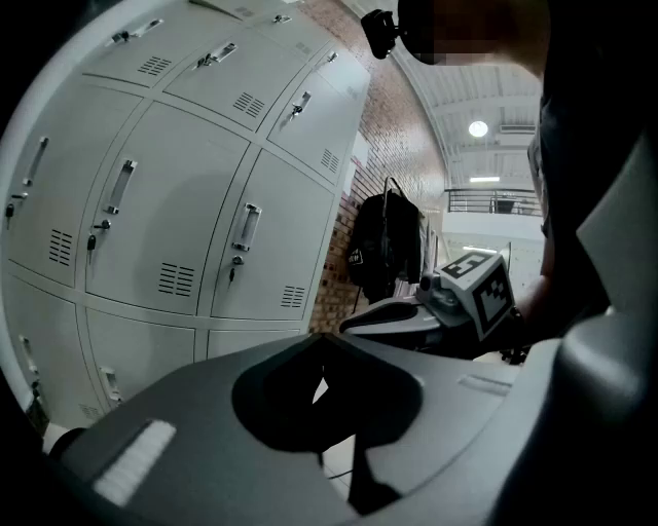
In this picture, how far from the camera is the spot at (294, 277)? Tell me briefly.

0.423 m.

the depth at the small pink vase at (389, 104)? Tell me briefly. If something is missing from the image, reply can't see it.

can't see it

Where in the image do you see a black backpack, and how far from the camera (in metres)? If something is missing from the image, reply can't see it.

(387, 242), 1.011 m

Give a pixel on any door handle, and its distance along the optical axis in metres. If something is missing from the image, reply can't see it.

(245, 227), 0.318 m

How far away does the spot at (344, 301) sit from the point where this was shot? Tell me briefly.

It's 1.273 m away.

